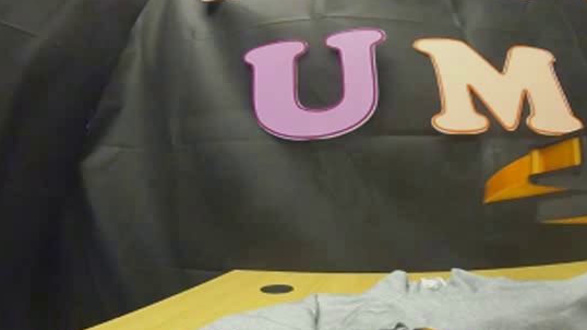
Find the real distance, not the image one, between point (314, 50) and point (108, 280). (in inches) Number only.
30.4
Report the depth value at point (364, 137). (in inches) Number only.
27.3
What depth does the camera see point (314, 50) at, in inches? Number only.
29.6
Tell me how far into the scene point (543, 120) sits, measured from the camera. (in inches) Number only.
24.4
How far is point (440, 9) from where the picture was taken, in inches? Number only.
29.3
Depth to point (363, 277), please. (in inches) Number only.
24.5
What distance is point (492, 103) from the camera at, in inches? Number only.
25.6
